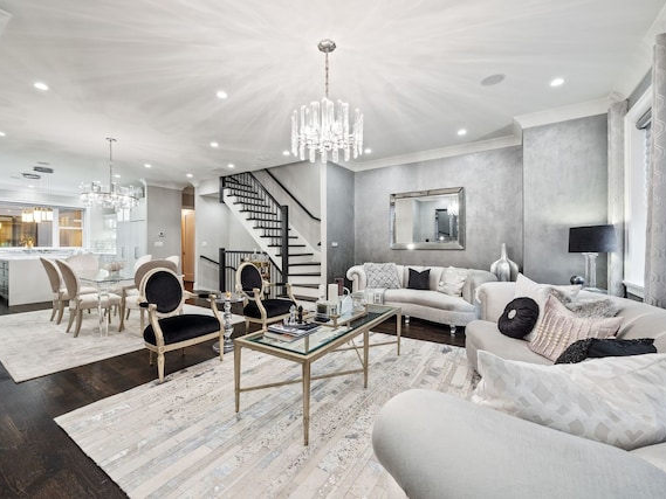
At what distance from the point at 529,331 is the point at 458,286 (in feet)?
7.48

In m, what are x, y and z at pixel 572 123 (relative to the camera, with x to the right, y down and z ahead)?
(3.06, -1.62, 3.88)

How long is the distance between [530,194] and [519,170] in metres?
0.93

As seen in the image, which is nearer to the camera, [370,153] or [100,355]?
[100,355]

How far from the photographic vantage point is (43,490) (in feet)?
4.71

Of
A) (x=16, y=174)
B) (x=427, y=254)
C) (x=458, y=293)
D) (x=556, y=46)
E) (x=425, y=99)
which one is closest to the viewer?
(x=556, y=46)

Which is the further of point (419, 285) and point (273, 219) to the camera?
point (273, 219)

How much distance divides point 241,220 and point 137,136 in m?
2.64

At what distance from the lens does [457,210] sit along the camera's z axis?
5.36m

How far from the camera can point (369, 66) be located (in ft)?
9.48

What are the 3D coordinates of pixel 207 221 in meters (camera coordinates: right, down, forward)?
(-3.40, -0.76, 8.00)

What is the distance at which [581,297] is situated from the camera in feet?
8.11

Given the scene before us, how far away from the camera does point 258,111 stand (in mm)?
3857

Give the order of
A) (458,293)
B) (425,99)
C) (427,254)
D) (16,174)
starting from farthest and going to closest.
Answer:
(16,174) > (427,254) > (458,293) > (425,99)

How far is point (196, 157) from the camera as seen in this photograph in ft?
19.1

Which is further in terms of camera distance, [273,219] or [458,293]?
[273,219]

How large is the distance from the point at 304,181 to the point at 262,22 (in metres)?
4.79

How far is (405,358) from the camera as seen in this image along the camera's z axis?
317 cm

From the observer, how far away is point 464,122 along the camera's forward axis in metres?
4.29

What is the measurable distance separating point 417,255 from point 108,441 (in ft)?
16.6

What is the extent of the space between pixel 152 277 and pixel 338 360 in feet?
6.80

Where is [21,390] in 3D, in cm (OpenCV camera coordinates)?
(-256, 116, 239)

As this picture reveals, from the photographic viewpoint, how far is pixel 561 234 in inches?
157
